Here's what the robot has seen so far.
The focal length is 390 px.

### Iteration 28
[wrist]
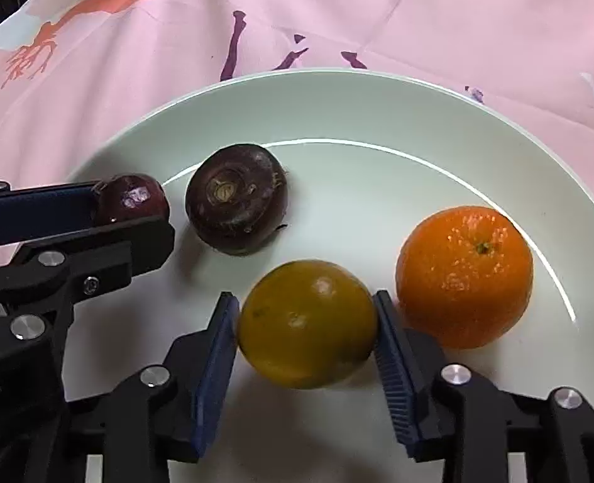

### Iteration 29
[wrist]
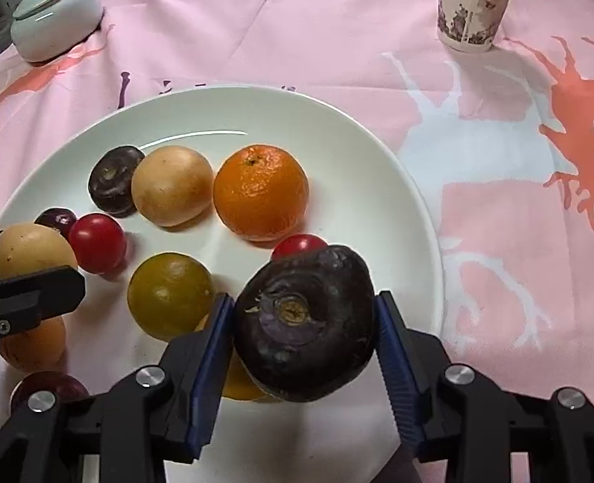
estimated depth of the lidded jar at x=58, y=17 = 35.4 centimetres
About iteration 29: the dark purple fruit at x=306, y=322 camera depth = 10.7 centimetres
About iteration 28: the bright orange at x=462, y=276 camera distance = 10.3 centimetres
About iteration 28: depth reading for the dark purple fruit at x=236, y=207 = 14.0 centimetres
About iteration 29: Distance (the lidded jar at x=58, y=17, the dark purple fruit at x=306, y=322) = 49.0 centimetres
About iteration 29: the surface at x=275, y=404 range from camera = 15.3 centimetres
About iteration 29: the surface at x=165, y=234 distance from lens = 20.7 centimetres
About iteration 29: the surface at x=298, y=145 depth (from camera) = 21.4 centimetres
